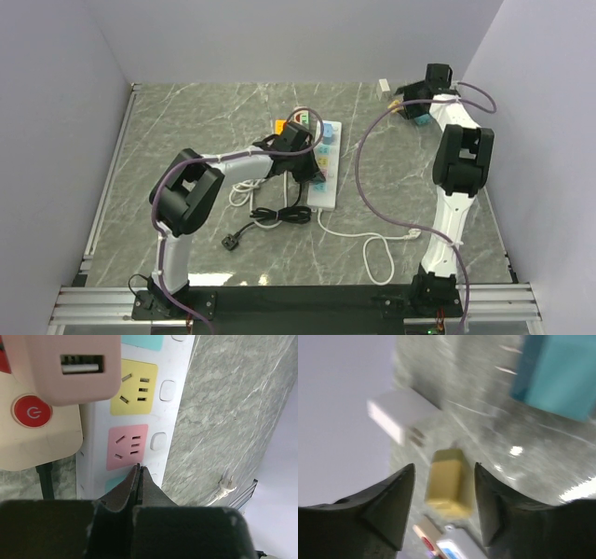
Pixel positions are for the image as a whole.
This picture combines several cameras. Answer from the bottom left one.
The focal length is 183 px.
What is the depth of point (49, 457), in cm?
10.3
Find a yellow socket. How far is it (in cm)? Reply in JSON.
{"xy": [135, 387], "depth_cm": 11.8}
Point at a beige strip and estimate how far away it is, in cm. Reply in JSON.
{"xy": [42, 442], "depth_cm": 9.7}
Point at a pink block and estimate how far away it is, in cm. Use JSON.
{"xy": [65, 365], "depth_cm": 4.8}
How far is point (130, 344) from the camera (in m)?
0.104
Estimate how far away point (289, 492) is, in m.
0.535
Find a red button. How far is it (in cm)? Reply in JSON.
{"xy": [31, 413], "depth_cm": 8.7}
